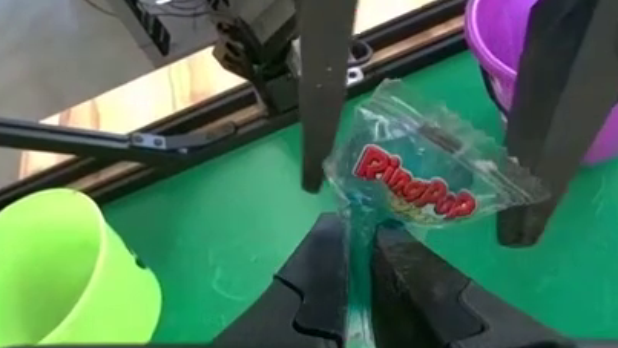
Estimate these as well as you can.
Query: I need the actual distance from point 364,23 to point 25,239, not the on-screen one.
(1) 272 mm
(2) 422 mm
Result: (2) 422 mm
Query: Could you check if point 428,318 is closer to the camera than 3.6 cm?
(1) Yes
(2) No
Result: (2) No
